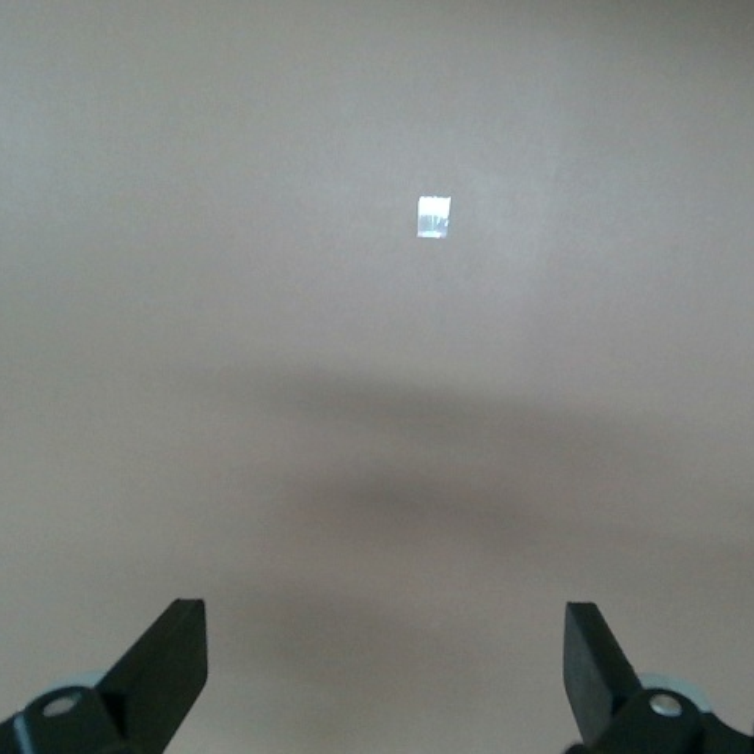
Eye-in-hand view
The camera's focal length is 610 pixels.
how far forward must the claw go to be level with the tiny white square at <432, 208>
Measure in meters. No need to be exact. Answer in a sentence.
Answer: Depth-wise, along the approach, the tiny white square at <432, 208> lies in front of the fingers by 0.33 meters.
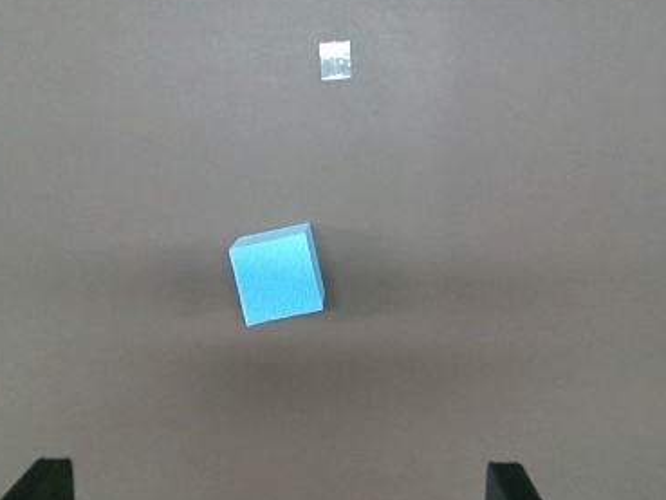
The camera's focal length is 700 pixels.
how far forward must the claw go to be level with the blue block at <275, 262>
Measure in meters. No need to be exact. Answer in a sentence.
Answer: Depth-wise, along the approach, the blue block at <275, 262> lies in front of the fingers by 0.36 meters.
